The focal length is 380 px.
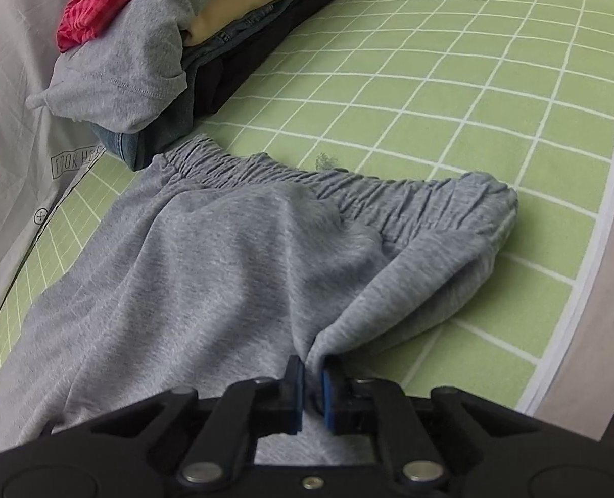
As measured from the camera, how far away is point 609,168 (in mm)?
145

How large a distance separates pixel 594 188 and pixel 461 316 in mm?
97

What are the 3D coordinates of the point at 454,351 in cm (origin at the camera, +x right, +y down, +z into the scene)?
(6.1, 4.2, 14.4)

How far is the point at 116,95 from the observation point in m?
0.29

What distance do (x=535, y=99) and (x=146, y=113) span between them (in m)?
0.30

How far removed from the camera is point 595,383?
106mm

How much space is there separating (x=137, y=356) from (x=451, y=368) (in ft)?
0.51

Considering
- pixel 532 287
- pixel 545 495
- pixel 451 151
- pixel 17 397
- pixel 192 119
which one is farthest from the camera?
pixel 192 119

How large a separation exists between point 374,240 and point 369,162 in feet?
0.28

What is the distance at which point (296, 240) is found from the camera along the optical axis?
0.16 metres

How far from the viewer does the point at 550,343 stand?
0.409 ft

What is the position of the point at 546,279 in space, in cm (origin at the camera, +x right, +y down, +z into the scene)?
(10.3, 1.2, 13.9)

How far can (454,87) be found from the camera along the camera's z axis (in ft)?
0.75

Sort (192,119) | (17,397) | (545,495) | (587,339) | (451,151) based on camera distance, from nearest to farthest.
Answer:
(545,495) → (587,339) → (451,151) → (17,397) → (192,119)

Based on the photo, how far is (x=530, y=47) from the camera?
0.709 ft

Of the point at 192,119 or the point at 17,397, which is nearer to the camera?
the point at 17,397

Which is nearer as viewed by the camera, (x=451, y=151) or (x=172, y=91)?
(x=451, y=151)

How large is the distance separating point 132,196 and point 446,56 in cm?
29.1

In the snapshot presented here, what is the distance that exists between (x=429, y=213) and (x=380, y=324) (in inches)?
2.23

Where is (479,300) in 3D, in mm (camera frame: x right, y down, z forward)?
(74, 22, 150)

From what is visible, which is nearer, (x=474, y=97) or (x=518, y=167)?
(x=518, y=167)

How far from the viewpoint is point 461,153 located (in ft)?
0.64

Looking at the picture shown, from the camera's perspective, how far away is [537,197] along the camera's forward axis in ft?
0.52
